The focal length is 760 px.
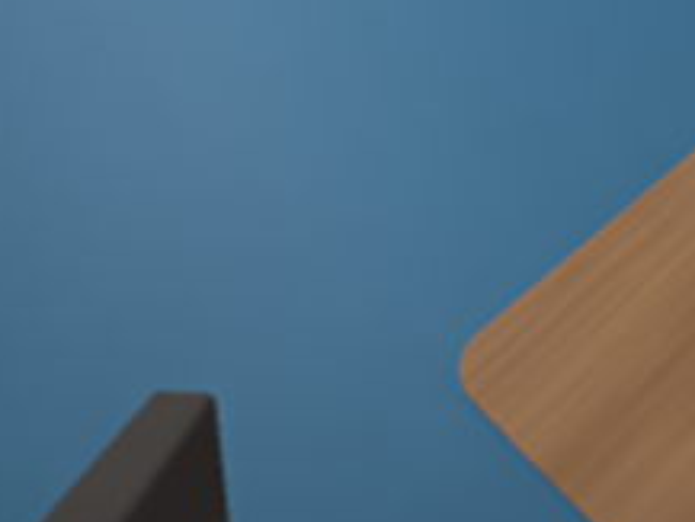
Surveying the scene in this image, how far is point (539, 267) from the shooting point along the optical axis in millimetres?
159

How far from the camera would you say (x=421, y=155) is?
0.177m

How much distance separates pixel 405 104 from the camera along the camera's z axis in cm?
18.6

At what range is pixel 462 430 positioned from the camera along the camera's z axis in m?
0.141

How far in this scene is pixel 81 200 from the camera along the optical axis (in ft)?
0.573

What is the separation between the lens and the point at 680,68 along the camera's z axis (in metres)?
0.188
